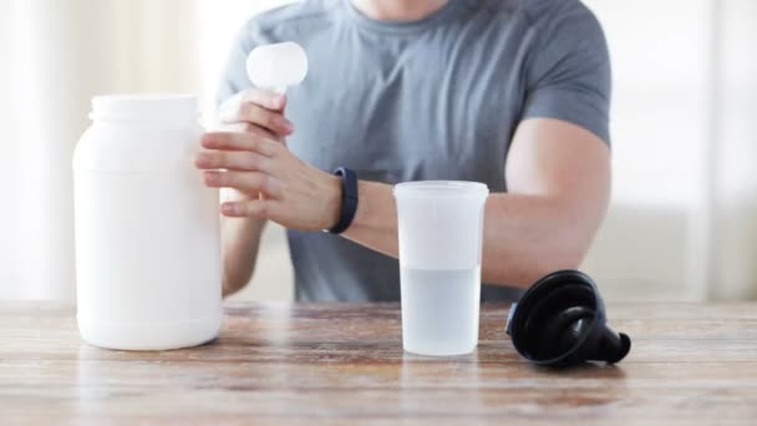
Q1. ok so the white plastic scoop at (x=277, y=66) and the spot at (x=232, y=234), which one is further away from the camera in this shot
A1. The spot at (x=232, y=234) sits farther back.

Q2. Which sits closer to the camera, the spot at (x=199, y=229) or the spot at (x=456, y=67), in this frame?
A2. The spot at (x=199, y=229) is in front.

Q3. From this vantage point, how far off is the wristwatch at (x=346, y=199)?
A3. It's 5.9 ft away.

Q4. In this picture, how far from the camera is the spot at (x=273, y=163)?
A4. Depth: 5.6 ft.

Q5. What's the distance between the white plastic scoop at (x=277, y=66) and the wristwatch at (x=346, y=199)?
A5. Roughly 0.6 ft in a straight line.

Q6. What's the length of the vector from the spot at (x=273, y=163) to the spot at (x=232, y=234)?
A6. Around 1.5 ft.

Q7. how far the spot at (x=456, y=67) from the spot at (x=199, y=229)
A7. Looks like 2.0 ft.

